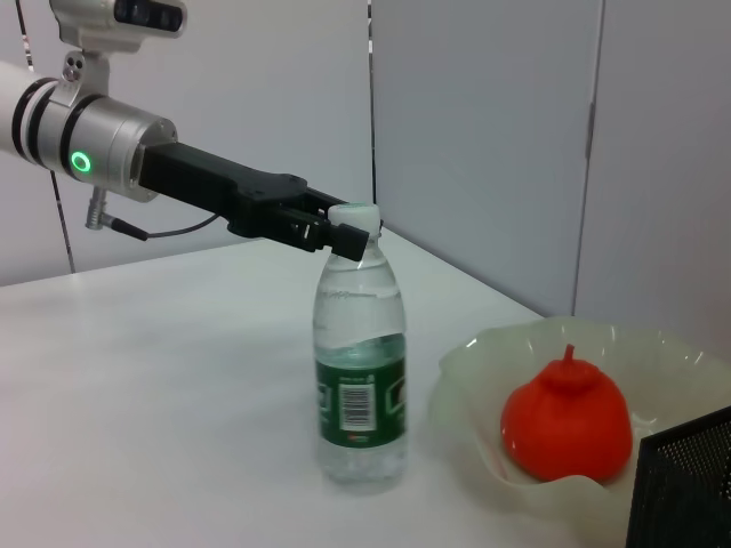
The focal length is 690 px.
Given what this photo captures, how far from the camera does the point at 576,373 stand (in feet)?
1.500

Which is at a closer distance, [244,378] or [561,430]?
[561,430]

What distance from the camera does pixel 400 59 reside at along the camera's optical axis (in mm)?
851

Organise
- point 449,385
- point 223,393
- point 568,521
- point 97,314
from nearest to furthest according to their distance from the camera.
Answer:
point 568,521 → point 449,385 → point 223,393 → point 97,314

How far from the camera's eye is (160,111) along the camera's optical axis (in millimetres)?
812

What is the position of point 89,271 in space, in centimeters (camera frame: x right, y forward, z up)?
(-33.7, 82.9, 0.5)

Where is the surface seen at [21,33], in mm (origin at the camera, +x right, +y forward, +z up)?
(-364, 721, 251)

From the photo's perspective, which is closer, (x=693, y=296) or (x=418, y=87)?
(x=693, y=296)

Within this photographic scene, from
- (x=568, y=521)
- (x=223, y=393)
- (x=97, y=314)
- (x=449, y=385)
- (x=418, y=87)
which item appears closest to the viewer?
(x=568, y=521)

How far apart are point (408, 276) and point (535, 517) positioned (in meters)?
0.399

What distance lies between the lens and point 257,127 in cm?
87.3

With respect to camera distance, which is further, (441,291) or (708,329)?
(441,291)

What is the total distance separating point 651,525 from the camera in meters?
0.326

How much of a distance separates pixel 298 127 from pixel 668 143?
1.642 ft

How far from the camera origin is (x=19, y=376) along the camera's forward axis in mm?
604

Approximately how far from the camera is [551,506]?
0.416 meters

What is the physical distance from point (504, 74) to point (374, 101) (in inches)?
11.18

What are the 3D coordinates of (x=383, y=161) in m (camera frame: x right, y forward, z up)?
(0.014, 0.947, 0.157)

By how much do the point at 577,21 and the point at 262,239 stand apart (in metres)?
0.506

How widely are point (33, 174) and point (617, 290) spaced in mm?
624

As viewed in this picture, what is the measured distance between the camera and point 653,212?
54.9 cm

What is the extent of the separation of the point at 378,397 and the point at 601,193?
0.288 m

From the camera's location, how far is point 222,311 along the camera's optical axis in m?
0.721
